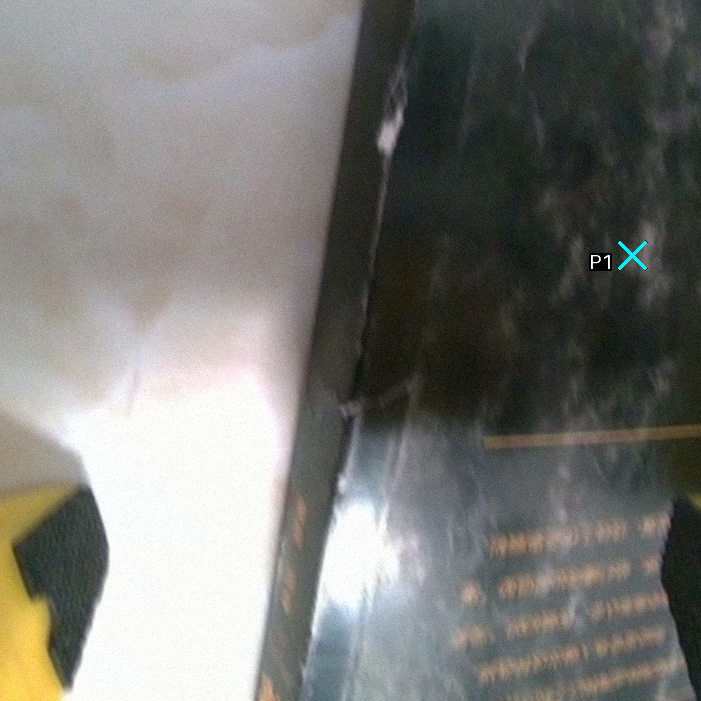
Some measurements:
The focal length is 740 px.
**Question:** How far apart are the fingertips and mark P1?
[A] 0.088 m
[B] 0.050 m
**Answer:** [B]

